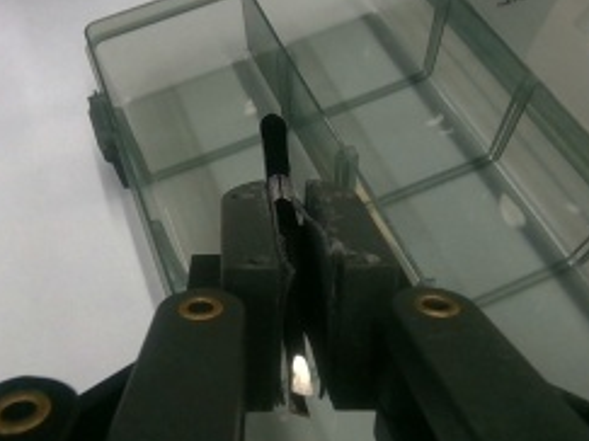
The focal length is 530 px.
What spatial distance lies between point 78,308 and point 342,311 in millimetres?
133

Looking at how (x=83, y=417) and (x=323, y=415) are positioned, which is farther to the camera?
(x=323, y=415)

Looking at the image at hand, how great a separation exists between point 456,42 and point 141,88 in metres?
0.132

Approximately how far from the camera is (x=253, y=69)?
23.7cm

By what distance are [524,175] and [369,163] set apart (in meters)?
0.055

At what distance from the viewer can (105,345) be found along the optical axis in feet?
0.579

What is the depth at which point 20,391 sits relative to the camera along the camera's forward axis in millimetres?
60

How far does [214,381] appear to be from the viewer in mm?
61

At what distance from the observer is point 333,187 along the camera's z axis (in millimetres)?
114

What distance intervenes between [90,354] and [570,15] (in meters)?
0.241

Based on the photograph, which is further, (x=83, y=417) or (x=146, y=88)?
(x=146, y=88)

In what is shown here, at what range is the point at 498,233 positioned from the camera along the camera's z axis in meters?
0.191

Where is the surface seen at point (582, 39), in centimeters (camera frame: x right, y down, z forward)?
(11.9, -7.5, 23.3)

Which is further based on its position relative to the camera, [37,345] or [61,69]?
[61,69]

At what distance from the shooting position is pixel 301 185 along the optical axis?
0.204 m

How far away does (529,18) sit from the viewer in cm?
24.1

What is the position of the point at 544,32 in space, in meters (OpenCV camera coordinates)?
(0.105, -0.079, 0.236)
